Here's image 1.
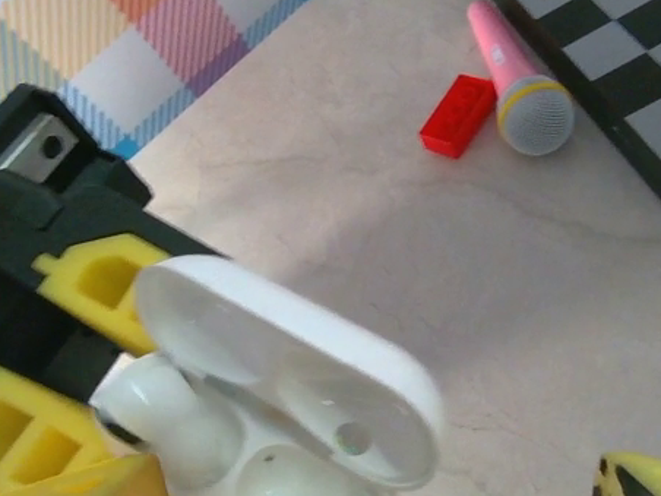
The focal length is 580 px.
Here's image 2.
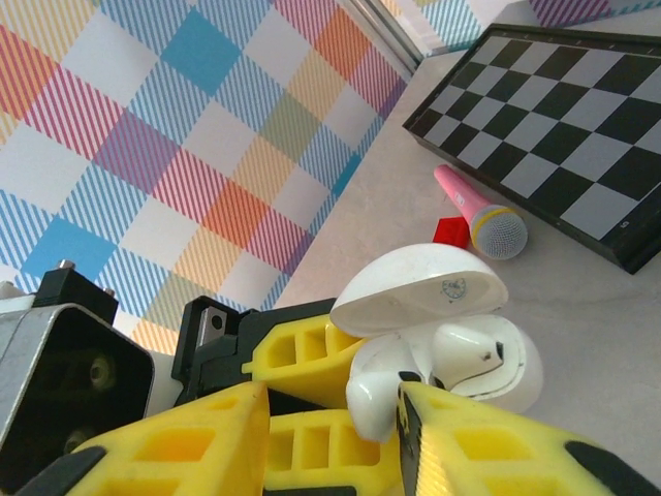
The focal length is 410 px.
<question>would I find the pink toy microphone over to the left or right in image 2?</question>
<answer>right</answer>
